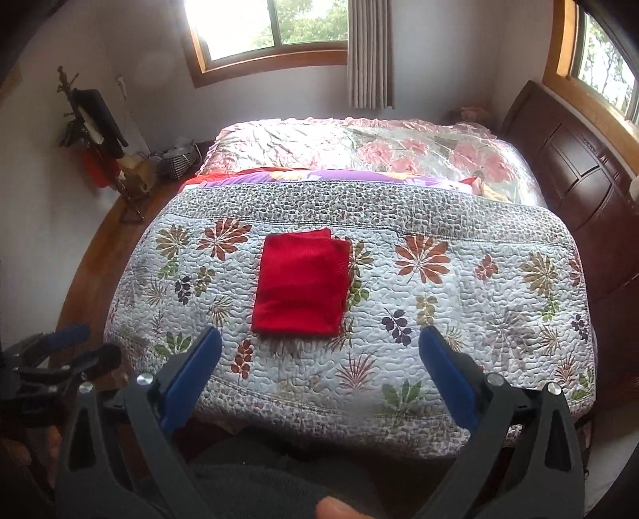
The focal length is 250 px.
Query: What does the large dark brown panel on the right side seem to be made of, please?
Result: It seems to be made of dark brown wood.
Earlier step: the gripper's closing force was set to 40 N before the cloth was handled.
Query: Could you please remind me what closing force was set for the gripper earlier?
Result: It was 40 N.
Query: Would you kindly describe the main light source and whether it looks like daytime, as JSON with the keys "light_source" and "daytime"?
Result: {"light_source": "windows", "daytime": true}
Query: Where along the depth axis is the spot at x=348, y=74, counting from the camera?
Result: 1430 millimeters
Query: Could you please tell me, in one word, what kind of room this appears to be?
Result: Bedroom
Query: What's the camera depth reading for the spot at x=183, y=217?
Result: 790 millimeters
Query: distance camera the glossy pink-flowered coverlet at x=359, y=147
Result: 1237 millimeters
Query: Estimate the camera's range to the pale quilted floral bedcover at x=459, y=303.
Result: 537 millimeters
